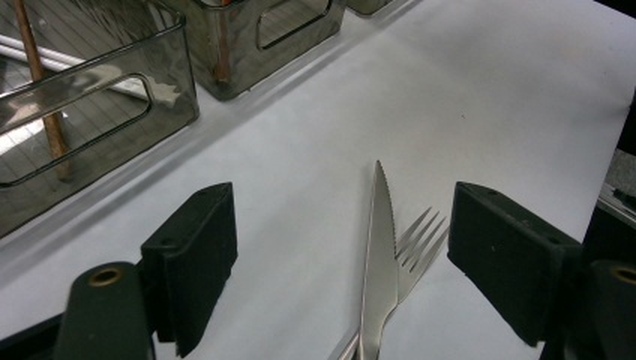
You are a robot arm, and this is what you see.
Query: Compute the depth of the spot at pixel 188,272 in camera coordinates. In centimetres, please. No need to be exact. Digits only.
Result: 7
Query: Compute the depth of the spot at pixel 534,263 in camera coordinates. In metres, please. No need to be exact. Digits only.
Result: 0.07
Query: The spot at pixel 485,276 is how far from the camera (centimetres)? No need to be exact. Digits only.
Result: 9
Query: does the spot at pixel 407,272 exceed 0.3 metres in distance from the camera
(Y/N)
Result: N.
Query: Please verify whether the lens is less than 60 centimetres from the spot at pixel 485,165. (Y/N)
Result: Y.
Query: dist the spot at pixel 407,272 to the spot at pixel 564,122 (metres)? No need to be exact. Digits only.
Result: 0.23
